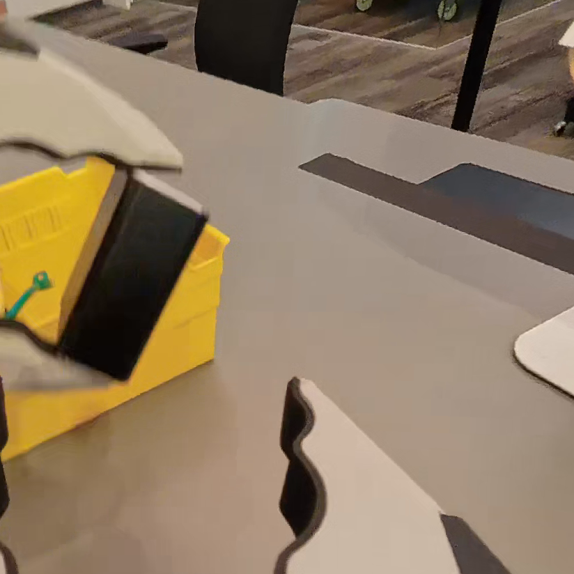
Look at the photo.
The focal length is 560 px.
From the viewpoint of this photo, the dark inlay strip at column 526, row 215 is 63 cm away.
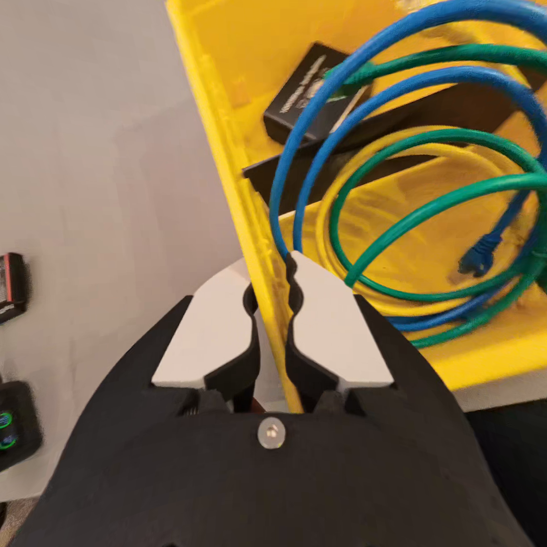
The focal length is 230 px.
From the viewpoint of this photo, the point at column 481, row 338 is 14 cm away.
